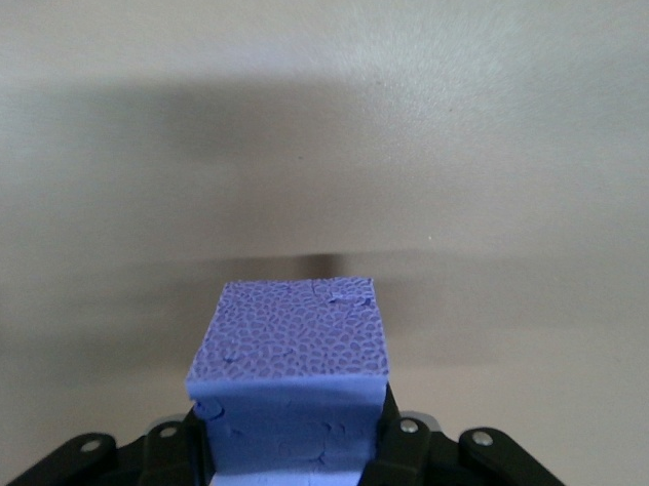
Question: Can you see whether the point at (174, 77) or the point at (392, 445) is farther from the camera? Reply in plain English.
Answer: Comparing how far the point at (174, 77) and the point at (392, 445) are from the camera, the farther is the point at (174, 77).

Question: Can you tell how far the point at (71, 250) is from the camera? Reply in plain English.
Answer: Seen from the camera, the point at (71, 250) lies at a depth of 19.2 centimetres.

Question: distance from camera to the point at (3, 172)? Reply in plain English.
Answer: The point at (3, 172) is at a depth of 17.9 centimetres.

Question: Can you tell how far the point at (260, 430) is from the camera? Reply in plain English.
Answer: The point at (260, 430) sits 11.9 centimetres from the camera.

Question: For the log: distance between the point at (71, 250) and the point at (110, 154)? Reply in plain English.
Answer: In the real scene, the point at (71, 250) and the point at (110, 154) are separated by 5.4 centimetres, point to point.

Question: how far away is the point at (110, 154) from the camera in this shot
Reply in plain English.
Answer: In camera coordinates, the point at (110, 154) has a depth of 17.6 centimetres.

